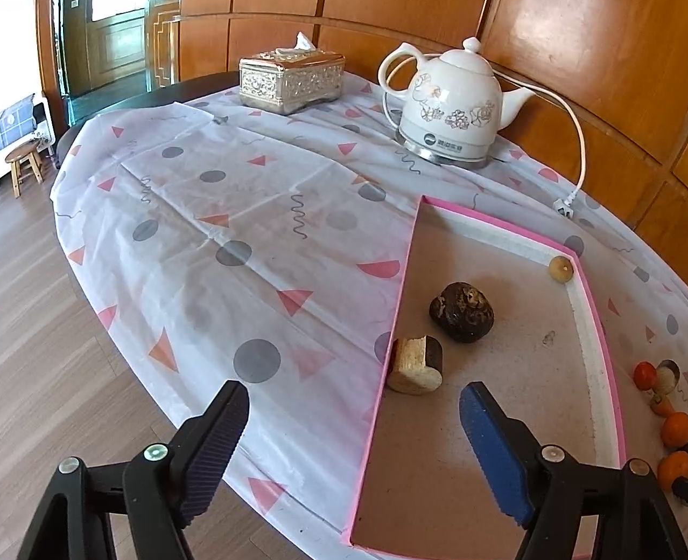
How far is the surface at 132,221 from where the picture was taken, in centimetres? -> roughly 27.8 cm
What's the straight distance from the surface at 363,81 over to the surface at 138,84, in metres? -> roughly 3.396 m
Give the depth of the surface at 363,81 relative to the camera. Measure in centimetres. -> roughly 61.2 cm
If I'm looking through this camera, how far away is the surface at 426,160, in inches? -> roughly 16.7 in
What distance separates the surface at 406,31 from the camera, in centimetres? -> roughly 50.0 cm
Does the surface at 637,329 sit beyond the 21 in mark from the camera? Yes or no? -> no
